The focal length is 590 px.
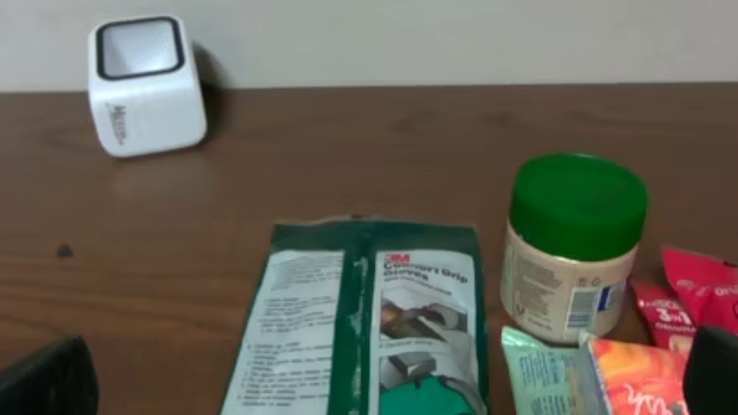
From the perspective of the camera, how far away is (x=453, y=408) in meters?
0.264

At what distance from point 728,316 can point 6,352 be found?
0.379 m

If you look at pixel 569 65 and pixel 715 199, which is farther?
pixel 569 65

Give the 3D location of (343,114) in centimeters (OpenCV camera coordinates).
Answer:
(-2.4, -9.0, 56.2)

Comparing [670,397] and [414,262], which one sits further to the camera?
[414,262]

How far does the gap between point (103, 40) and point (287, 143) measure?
18.8cm

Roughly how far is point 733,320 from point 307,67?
17.76 inches

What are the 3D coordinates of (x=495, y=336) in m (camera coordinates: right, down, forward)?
(0.069, 0.070, 0.322)

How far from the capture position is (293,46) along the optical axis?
1.950 feet

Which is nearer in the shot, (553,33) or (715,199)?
(715,199)

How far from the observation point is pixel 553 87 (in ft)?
1.965

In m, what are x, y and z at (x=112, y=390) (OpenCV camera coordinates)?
(-0.130, 0.093, 0.306)

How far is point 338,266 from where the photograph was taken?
0.358m

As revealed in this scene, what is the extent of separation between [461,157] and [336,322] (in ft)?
0.727

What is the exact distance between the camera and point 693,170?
46.0 cm

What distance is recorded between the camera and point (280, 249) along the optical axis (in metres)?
0.389

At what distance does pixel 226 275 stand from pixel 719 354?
324 millimetres

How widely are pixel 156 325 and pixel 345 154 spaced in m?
0.218

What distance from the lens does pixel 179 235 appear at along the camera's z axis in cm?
41.3

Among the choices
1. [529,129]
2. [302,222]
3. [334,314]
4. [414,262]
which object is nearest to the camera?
[334,314]

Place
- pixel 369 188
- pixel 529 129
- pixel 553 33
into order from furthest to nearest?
pixel 553 33 → pixel 529 129 → pixel 369 188

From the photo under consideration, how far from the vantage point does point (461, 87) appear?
0.606 meters

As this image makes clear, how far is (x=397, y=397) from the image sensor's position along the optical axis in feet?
0.893
